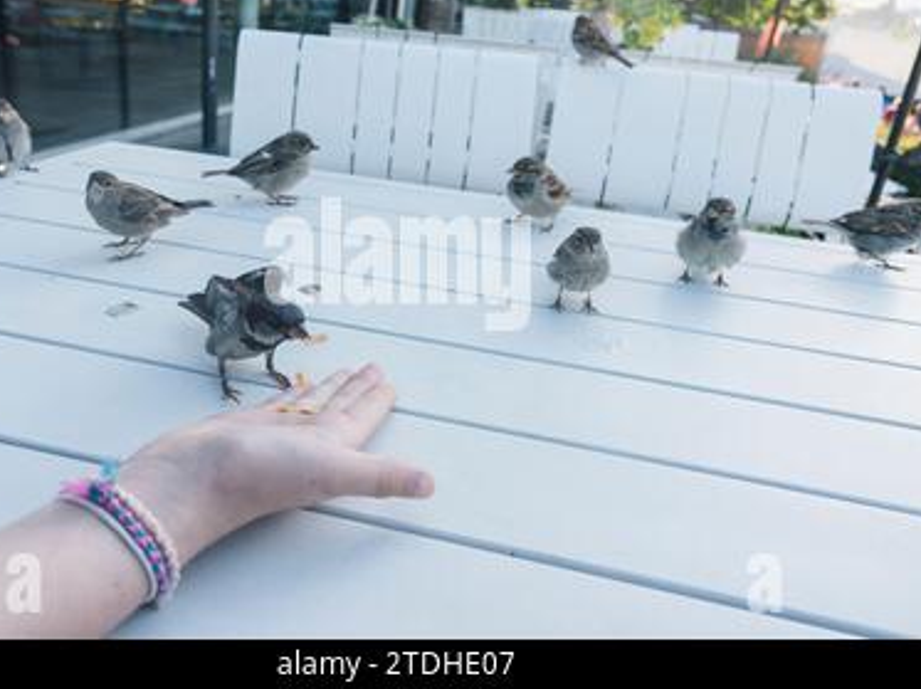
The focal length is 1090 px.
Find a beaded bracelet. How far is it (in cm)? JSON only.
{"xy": [132, 532], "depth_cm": 50.3}
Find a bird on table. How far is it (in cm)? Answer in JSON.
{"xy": [885, 228], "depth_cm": 96.2}
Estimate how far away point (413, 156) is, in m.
1.243
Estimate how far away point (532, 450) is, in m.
0.604
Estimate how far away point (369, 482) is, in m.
0.539
